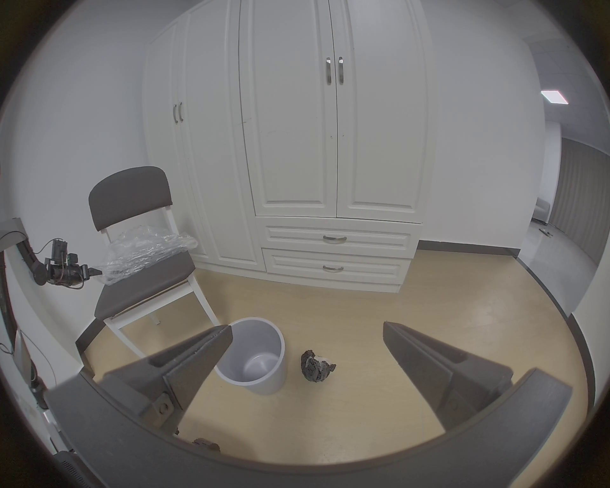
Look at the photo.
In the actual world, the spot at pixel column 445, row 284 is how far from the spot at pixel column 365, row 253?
Approximately 0.692m.
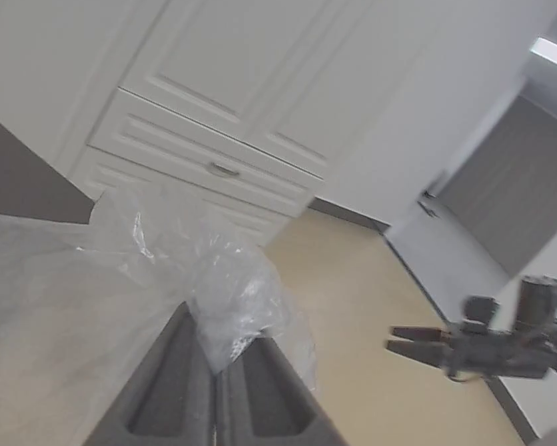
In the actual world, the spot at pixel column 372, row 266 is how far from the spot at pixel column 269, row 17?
Approximately 1.812m.
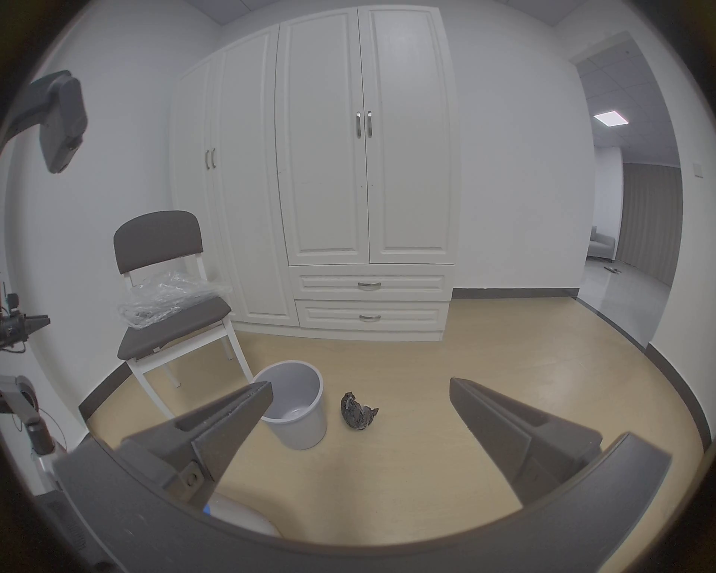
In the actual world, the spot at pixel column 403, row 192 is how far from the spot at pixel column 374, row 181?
Approximately 0.128m.
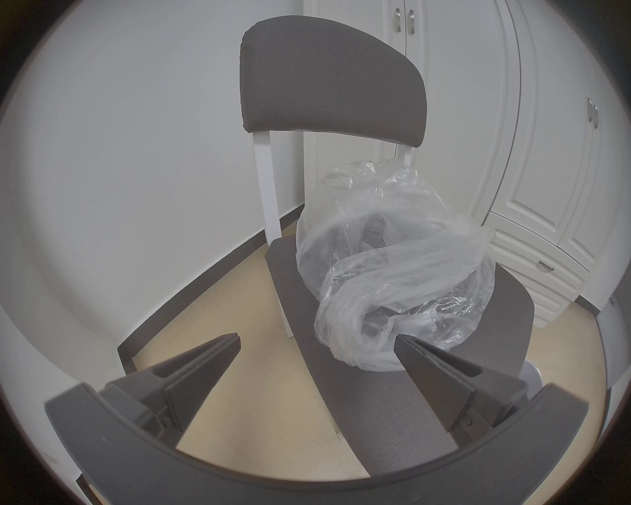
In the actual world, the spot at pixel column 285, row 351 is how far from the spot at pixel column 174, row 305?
Approximately 0.518m.
